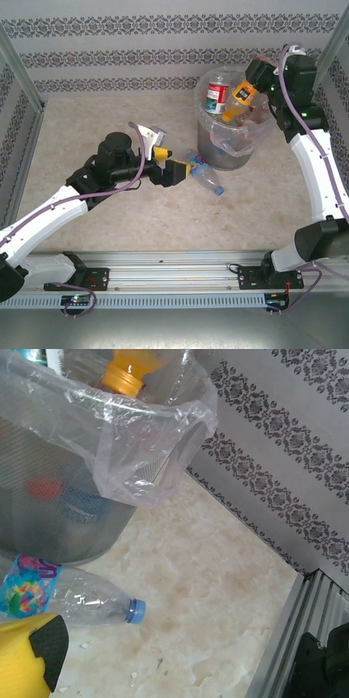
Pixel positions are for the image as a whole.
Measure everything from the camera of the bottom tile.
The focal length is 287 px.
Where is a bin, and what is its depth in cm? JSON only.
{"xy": [44, 504], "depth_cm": 30.3}
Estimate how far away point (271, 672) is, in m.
0.467
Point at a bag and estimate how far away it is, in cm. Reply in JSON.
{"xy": [149, 444], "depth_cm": 25.0}
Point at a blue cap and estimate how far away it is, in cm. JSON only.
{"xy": [136, 612], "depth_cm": 36.7}
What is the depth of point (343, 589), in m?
0.713
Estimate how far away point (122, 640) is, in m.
0.381
